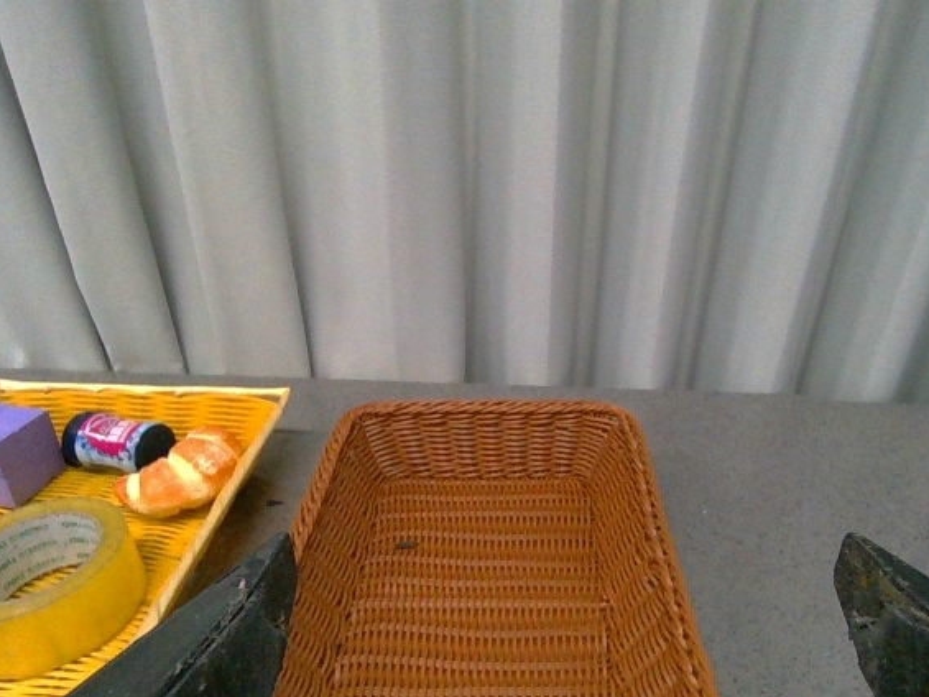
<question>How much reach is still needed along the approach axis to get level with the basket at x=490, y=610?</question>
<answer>about 22.9 centimeters</answer>
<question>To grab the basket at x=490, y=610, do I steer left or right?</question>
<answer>left</answer>
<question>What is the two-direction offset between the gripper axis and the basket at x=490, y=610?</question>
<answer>left 1.4 centimeters / down 26.5 centimeters</answer>
